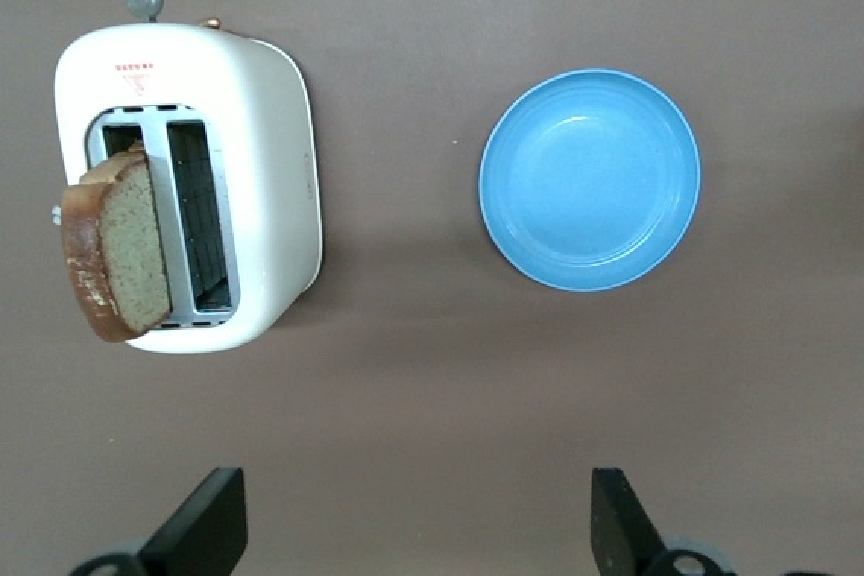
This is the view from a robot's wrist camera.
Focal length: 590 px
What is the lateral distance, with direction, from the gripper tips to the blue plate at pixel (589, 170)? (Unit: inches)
right by 5.2

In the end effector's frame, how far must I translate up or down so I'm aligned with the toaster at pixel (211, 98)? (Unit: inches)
up by 5.7

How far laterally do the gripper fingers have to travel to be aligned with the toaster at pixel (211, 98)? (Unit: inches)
left by 5.7

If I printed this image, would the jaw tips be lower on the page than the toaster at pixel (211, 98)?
yes

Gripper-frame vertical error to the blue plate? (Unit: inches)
up by 4.3

